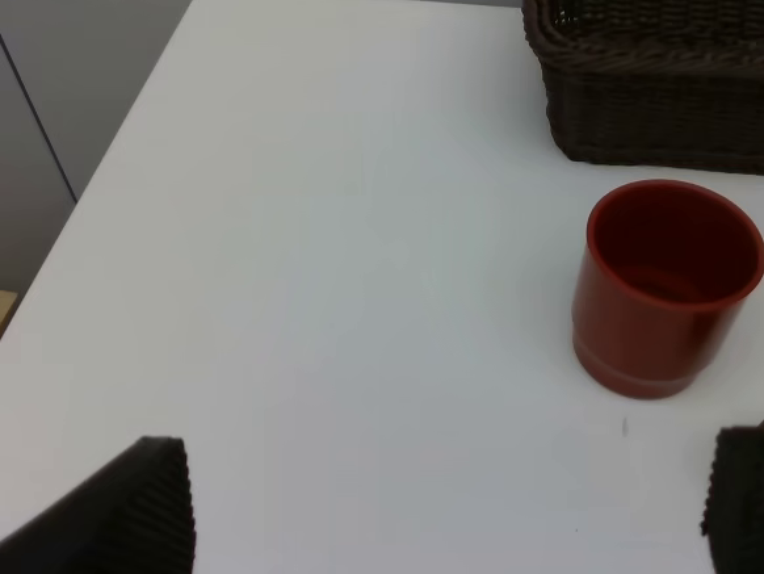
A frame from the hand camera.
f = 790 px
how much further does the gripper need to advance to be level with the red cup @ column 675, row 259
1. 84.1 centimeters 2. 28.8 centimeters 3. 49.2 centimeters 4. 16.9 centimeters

2. 28.8 centimeters

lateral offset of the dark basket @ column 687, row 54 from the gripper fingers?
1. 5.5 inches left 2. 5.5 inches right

2. 5.5 inches right

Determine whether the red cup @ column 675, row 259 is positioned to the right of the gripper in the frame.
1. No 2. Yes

2. Yes

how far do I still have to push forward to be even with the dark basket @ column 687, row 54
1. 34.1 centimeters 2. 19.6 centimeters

1. 34.1 centimeters

